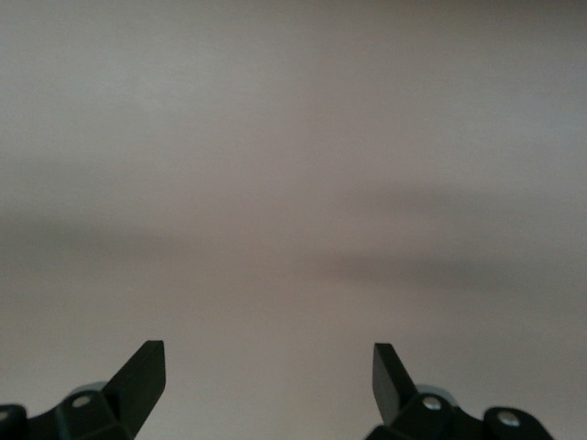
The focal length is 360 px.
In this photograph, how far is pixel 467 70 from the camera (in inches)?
15.76

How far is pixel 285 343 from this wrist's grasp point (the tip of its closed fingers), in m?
0.350

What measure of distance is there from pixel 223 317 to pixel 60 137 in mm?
311

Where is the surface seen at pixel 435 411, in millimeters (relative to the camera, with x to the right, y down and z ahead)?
(40, 54, 100)

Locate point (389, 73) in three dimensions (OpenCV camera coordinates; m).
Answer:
(0.107, -0.170, 0.405)

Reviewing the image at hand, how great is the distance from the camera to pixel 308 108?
419 mm

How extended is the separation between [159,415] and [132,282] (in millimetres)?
218

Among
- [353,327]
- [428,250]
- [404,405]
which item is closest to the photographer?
[404,405]

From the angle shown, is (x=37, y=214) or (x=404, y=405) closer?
(x=404, y=405)

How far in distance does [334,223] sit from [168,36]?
0.295 meters

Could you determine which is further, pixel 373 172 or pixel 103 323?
pixel 103 323

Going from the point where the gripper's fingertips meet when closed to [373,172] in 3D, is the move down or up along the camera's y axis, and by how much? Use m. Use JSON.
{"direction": "up", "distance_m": 0.119}

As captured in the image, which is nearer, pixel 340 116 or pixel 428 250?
pixel 340 116

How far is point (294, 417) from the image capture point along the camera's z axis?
52.3 cm

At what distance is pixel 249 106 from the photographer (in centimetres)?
42.2

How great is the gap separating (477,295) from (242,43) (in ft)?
1.412

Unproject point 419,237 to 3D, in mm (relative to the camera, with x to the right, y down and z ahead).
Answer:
(158, 21, 452)

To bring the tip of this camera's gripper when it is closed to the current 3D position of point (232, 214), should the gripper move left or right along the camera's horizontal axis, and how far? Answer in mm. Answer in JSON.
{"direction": "left", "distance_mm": 70}

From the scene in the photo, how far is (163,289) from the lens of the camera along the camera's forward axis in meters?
0.484

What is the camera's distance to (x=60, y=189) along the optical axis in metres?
0.456

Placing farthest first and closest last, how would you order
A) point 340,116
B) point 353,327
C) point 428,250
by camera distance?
point 353,327 > point 428,250 > point 340,116

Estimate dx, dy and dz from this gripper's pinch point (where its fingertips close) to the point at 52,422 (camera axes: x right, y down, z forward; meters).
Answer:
(-0.058, -0.003, -0.064)

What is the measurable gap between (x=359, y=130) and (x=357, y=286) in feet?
0.658

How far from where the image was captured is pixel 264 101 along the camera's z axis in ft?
1.375

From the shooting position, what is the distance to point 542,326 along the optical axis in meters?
0.470

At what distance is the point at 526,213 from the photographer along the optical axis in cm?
43.6

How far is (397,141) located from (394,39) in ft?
0.370
